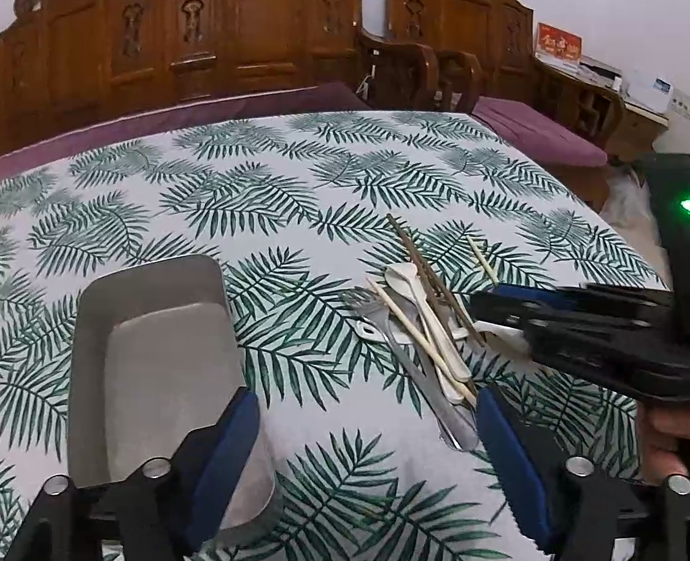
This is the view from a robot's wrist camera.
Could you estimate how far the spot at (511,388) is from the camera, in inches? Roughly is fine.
11 in.
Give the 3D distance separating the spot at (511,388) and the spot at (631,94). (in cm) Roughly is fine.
194 cm.
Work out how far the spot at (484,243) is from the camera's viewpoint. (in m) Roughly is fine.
0.42 m.
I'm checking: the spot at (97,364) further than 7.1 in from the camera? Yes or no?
Yes.
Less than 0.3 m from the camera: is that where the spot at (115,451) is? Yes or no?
Yes.
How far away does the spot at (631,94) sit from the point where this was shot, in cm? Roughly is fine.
131 cm.
